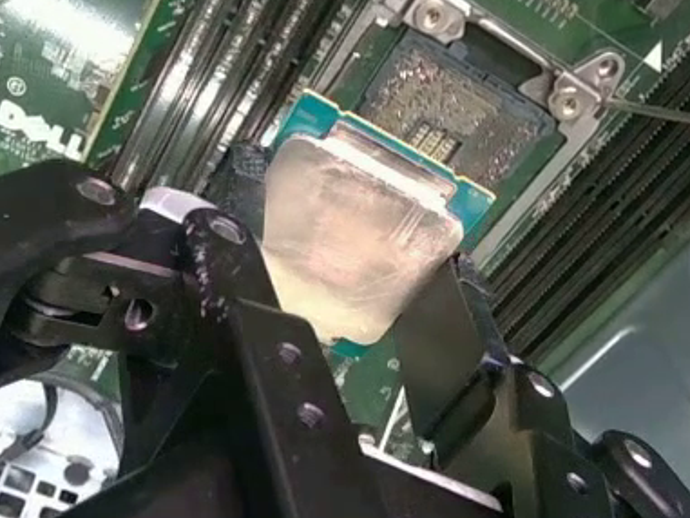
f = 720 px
**Give me the depth of the surface at (672, 78). Answer in cm. Format: JSON**
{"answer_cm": 20.3}

**Range to the surface at (620, 82) in cm? Format: JSON**
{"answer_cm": 20.5}

**20 centimetres — is the surface at (509, 393) closer than that to the camera? Format: JSON**
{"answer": true}

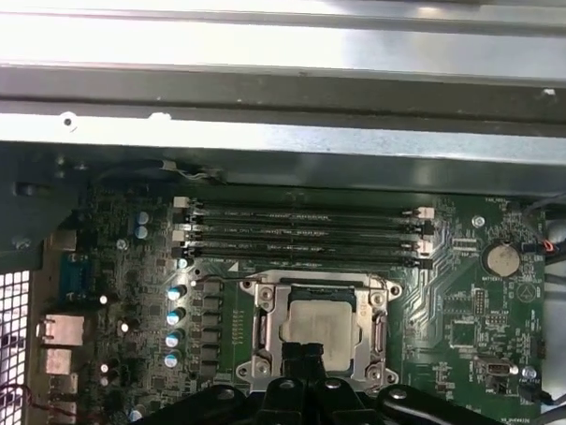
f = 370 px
**Give me the depth of the surface at (175, 336). Answer in cm. Format: JSON**
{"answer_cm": 22.6}

**Range to the surface at (334, 198) in cm? Format: JSON**
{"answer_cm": 23.7}

**30 centimetres — is the surface at (471, 408) closer than that to the camera? Format: JSON**
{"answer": true}

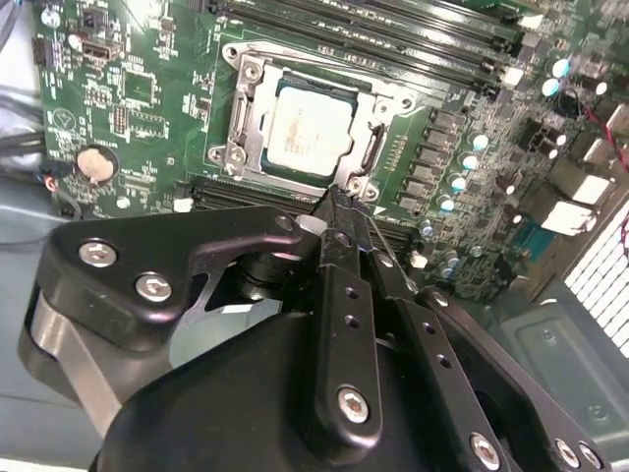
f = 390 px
**Give me the depth of the surface at (286, 389). Answer in cm. Format: JSON**
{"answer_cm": 6.8}

**Range to the surface at (271, 409) in cm? Format: JSON**
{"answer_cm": 6.3}

**40 centimetres — is the surface at (212, 149) closer than that to the camera? Format: JSON**
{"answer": true}

